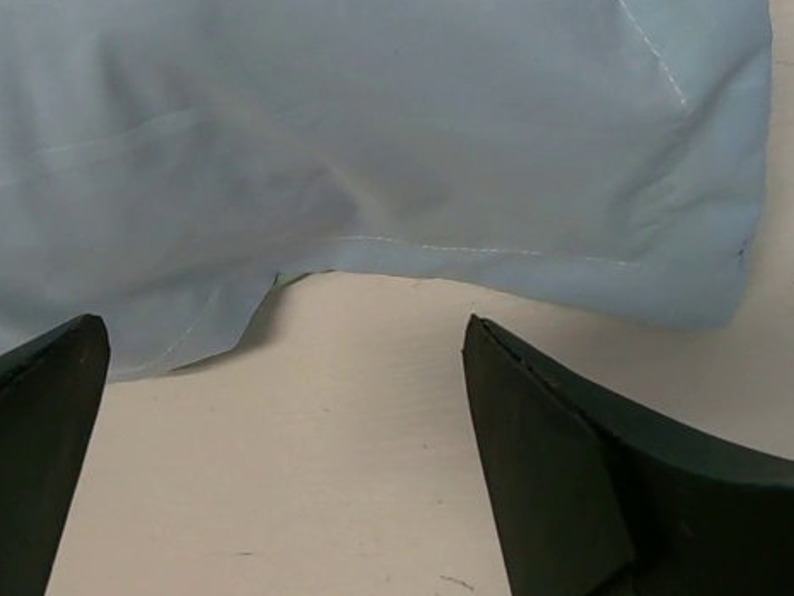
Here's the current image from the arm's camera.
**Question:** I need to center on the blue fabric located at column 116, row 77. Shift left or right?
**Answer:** Left

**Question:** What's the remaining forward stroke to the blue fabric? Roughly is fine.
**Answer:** About 67 mm

